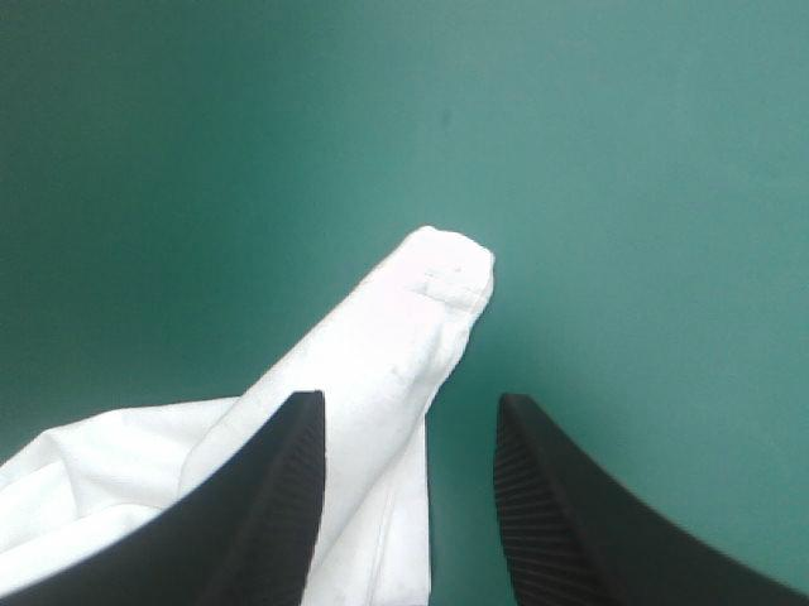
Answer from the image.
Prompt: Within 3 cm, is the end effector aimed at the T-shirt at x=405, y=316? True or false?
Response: True.

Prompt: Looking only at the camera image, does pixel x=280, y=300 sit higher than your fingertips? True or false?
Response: True.

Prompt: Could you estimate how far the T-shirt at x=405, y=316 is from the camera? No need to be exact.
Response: Somewhere near 20 cm.

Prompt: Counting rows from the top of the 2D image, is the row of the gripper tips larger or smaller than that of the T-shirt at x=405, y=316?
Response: The row number is larger for the gripper tips.

